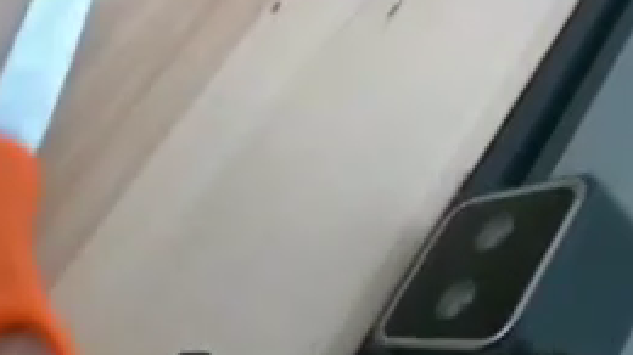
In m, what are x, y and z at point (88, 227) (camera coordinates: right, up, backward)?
(-0.048, -0.011, -0.165)

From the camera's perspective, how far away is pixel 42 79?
0.544 feet

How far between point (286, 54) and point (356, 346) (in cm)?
7.3

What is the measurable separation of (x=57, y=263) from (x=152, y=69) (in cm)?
4.9

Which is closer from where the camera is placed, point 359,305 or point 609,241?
point 609,241

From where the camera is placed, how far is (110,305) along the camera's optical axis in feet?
0.54

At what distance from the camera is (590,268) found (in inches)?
5.88

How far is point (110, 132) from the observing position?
0.17 m

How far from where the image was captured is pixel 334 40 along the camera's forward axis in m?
0.20

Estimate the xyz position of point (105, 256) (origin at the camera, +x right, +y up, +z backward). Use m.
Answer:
(-0.045, -0.017, -0.165)

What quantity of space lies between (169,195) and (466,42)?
9.6cm

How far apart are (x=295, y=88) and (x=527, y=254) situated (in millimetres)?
71

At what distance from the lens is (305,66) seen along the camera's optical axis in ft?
0.65

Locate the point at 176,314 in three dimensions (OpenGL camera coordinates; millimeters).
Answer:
(-30, -30, -169)

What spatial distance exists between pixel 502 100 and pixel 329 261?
73 millimetres

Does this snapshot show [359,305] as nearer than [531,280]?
No

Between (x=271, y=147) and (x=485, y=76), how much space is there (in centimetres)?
6.9

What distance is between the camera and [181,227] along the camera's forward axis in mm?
174

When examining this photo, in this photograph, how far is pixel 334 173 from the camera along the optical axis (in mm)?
194

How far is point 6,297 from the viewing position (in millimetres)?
151
